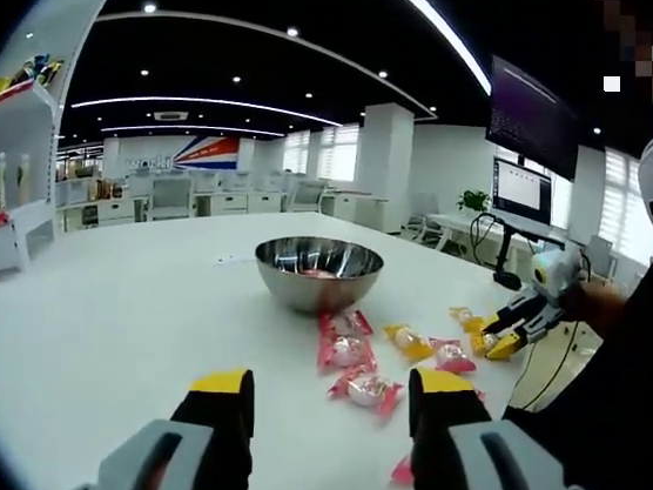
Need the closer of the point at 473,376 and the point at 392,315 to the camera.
the point at 473,376
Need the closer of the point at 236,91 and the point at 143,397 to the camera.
the point at 143,397
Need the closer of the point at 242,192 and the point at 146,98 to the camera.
the point at 242,192
